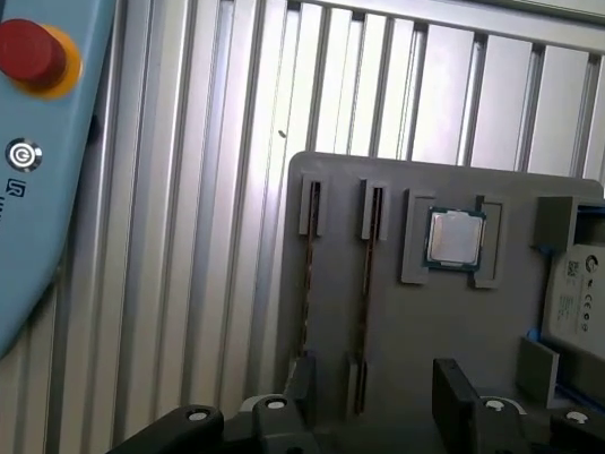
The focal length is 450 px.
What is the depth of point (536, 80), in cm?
28.9
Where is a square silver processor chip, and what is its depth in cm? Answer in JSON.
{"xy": [456, 230], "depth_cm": 27.3}
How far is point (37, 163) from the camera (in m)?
0.234
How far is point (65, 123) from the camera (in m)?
0.233
